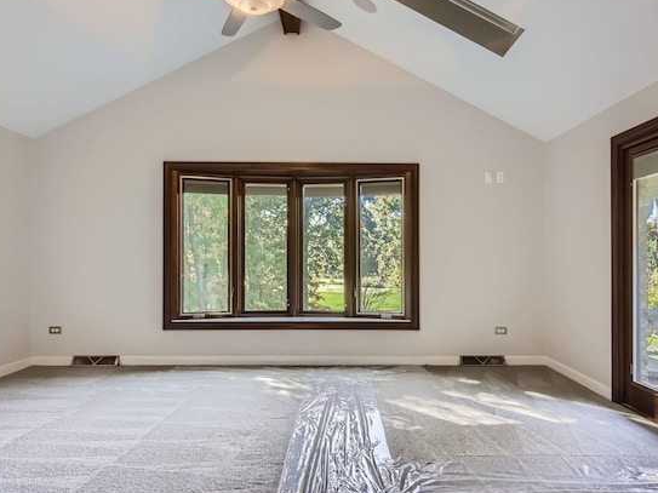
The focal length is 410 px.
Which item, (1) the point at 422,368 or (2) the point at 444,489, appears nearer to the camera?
(2) the point at 444,489

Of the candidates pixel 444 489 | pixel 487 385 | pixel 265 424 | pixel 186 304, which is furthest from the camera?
pixel 186 304

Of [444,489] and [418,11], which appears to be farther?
[418,11]

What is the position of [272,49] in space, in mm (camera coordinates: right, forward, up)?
(-605, 4330, 2093)

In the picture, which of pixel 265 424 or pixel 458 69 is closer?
pixel 265 424

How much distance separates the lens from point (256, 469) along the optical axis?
2.24 m

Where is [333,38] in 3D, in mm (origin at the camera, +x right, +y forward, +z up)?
(49, 4358, 2214)

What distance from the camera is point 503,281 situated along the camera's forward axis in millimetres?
4344

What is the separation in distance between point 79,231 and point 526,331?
4771 millimetres

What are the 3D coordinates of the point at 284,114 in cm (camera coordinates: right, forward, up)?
(-47, 431, 139)

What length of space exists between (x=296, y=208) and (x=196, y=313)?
154cm

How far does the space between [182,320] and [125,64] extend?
2548 mm

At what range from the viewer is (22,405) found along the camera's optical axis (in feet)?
10.4

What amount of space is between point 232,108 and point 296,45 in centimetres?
96

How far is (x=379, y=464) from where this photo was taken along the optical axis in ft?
7.45

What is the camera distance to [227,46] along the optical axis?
4318mm

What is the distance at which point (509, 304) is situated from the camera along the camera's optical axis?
14.3 ft

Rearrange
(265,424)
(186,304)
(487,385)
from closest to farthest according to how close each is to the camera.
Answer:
(265,424), (487,385), (186,304)

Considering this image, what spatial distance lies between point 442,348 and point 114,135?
4.08 metres

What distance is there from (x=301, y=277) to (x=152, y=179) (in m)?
1.89

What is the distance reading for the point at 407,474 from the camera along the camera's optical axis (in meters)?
2.18

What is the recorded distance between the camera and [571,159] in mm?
3895

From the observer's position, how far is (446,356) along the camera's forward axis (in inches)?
170
